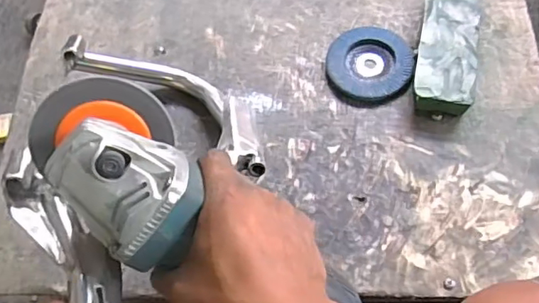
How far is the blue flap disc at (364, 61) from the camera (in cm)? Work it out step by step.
Edges: (324, 66), (414, 66)
Real size ≈ 10.1 cm
Apparent size = 414 - 324 = 90 px
Focal length ≈ 540 px
Depth = focal length * real size / apparent size = 540 * 10.1 / 90 = 60.6 cm
